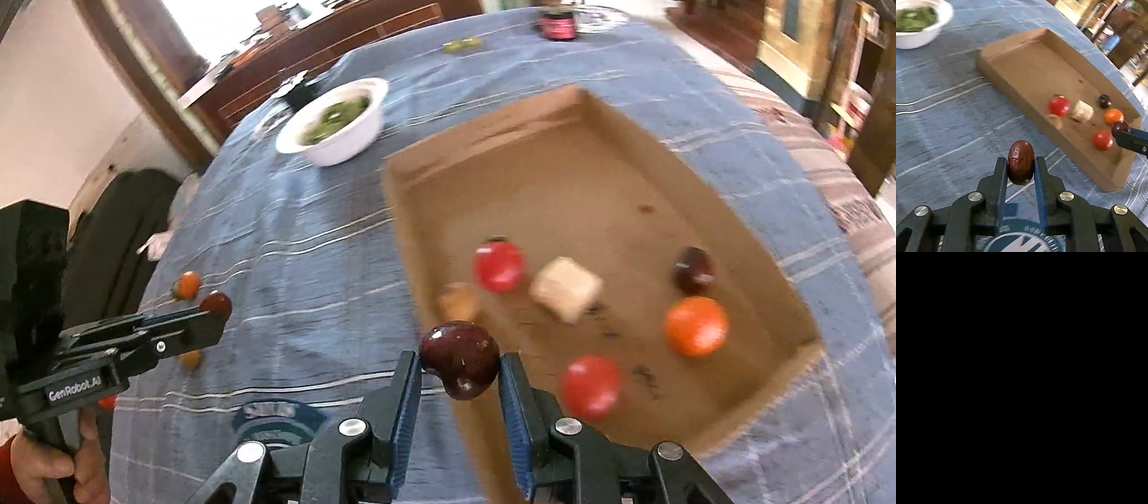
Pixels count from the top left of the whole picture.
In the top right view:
Input: Can you tell me which is farther away, the spot at column 1086, row 123 or the brown date at column 1020, row 166?
Output: the spot at column 1086, row 123
Input: Say whether the spot at column 1032, row 34 is located less than 14 cm from the camera that shot this.
Output: no
Input: Please determine whether the spot at column 1096, row 88 is closer to the camera than the cardboard tray at column 1113, row 181.
Output: no
